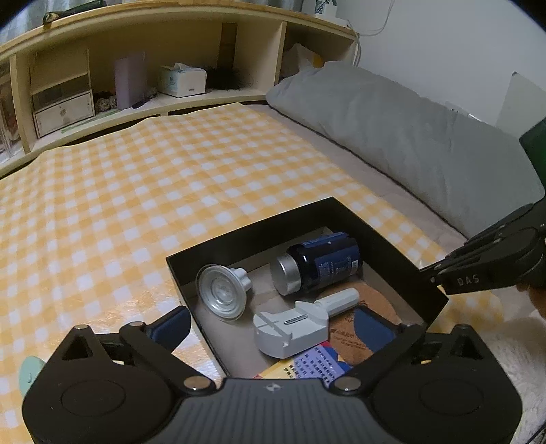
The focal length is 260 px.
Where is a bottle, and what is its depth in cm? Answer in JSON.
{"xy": [315, 264], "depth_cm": 23.8}
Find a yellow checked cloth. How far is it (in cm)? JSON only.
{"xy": [91, 219], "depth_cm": 29.0}
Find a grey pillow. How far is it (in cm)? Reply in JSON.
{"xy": [471, 171], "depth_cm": 38.9}
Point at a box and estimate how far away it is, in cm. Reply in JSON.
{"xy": [179, 80], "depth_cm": 53.6}
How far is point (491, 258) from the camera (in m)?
0.115
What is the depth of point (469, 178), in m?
0.381
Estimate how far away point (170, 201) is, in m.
0.336
